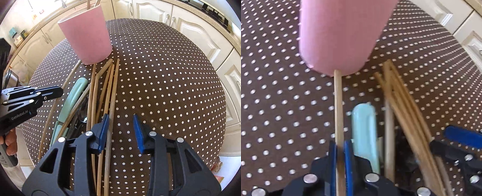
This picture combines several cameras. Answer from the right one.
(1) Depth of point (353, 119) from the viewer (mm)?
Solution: 152 millimetres
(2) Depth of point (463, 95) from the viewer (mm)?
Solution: 239 millimetres
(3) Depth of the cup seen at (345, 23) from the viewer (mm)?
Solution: 109 millimetres
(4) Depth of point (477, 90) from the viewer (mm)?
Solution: 265 millimetres
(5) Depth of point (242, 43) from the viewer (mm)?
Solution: 149 millimetres
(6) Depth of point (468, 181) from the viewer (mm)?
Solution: 114 millimetres
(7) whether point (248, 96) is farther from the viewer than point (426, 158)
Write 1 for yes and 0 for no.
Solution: 0
